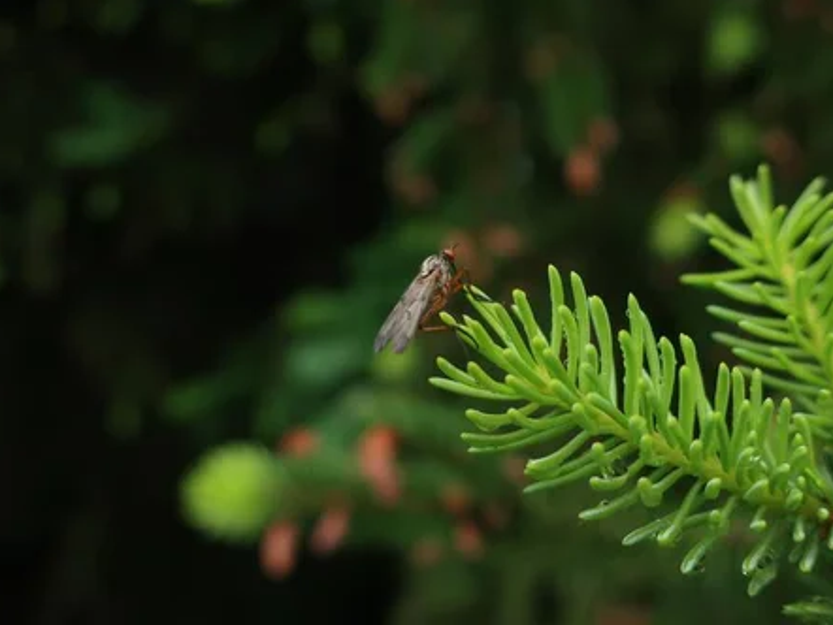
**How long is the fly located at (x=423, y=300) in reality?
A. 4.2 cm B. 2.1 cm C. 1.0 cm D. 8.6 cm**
C. 1.0 cm

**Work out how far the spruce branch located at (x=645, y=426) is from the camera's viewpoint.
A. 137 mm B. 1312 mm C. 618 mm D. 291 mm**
A. 137 mm

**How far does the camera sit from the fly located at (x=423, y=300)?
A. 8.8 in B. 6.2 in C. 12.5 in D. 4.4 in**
B. 6.2 in

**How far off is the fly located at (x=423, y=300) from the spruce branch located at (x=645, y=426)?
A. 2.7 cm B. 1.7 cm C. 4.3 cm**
A. 2.7 cm

